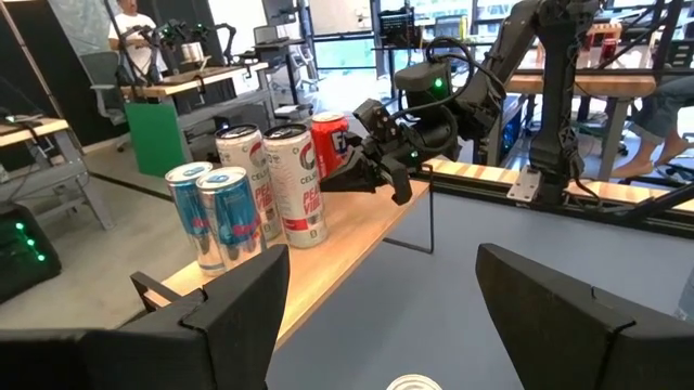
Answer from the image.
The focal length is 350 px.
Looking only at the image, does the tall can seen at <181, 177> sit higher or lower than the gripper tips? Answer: The tall can seen at <181, 177> is higher in the image.
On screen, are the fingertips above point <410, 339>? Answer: Yes.
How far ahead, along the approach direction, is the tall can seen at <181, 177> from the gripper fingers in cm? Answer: Around 25.4 centimetres forward.
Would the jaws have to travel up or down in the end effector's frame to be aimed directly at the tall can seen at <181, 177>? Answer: The gripper should go down.
